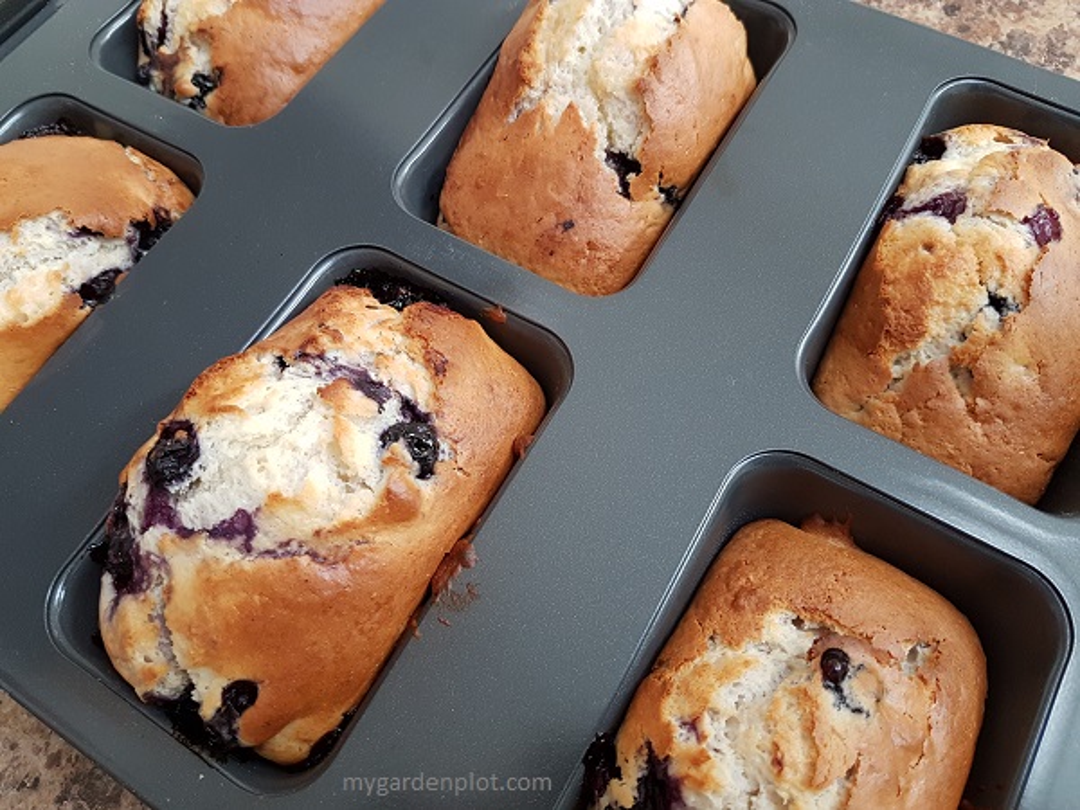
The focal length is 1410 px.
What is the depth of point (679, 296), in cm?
29.3
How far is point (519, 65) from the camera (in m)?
0.310
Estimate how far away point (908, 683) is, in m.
0.253
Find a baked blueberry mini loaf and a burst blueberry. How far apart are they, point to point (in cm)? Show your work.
Baked blueberry mini loaf: at (305, 513), depth ~ 25.5 cm
Burst blueberry: at (173, 454), depth ~ 26.0 cm
Difference across the image ~ 2.7 cm
Depth difference = 26.0 - 25.5 = 0.5 cm
Distance = sqrt(difference across the image**2 + depth difference**2) = sqrt(2.7**2 + 0.5**2) = 2.7 cm
